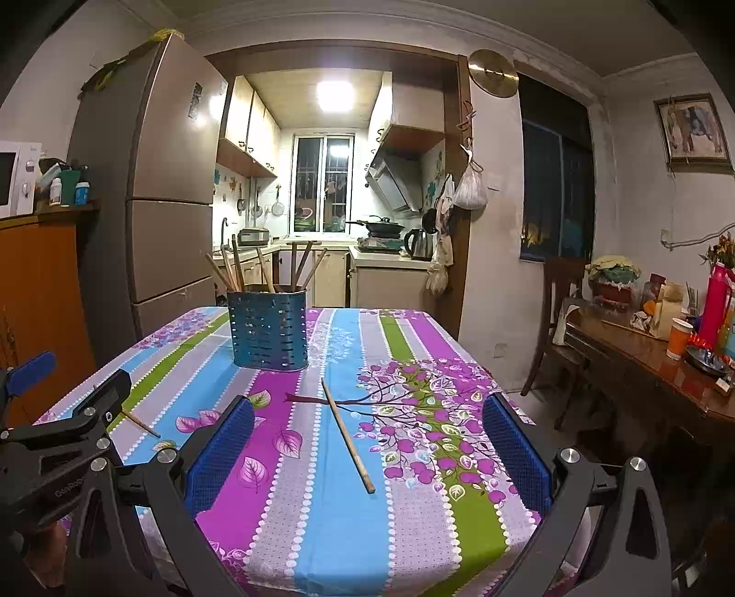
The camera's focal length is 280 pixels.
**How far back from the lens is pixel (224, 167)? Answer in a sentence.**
The estimated depth of pixel (224, 167) from the camera is 2.36m.

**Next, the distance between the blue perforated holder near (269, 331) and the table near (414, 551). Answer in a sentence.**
As the crow flies, the blue perforated holder near (269, 331) to the table near (414, 551) is 0.39m.

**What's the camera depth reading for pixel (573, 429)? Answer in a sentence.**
The depth at pixel (573, 429) is 1.23m.

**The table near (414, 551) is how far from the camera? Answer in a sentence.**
The distance from the camera to the table near (414, 551) comes out to 0.17m.

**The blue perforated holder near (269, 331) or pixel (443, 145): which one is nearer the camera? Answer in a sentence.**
In the depth comparison of the blue perforated holder near (269, 331) and pixel (443, 145), the closer one is the blue perforated holder near (269, 331).

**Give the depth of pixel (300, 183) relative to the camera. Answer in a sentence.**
From the viewpoint of this photo, pixel (300, 183) is 3.36m away.

